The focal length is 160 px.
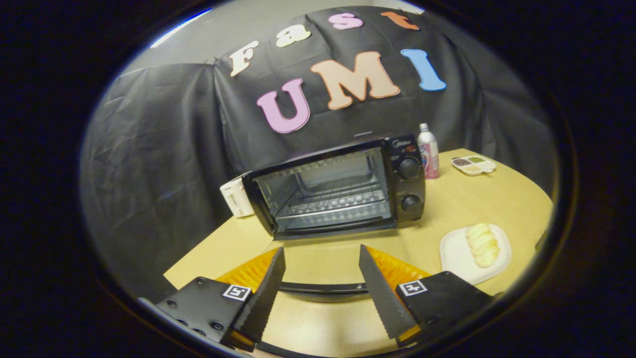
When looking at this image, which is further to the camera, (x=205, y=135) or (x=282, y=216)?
(x=205, y=135)

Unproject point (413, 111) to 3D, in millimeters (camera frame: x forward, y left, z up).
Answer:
(572, -405, 377)

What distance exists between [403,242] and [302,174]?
0.362 m

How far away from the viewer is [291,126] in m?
0.763

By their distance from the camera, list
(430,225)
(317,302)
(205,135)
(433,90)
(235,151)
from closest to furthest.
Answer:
(317,302) < (430,225) < (433,90) < (205,135) < (235,151)

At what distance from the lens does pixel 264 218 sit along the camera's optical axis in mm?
328

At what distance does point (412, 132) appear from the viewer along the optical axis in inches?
24.37

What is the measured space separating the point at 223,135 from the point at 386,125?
96.5 centimetres

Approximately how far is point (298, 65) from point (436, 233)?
94.0 cm

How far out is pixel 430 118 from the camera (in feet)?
1.844

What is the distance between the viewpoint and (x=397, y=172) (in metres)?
0.243

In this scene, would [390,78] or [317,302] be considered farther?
[390,78]

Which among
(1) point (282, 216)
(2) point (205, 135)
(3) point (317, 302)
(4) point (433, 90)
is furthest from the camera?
(2) point (205, 135)

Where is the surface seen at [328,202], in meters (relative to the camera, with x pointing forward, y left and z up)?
(0.390, -0.014, -0.046)

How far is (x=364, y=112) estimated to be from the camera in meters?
0.632

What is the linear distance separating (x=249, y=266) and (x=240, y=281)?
0.077 ft

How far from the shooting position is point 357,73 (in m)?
0.546

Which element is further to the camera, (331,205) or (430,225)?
(331,205)

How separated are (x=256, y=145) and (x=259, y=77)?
0.487 metres

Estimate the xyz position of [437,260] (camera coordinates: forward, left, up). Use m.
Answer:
(0.187, -0.187, -0.140)

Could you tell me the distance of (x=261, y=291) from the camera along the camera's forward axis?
0.071 m

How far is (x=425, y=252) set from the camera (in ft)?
0.706

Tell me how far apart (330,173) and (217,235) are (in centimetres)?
49.4
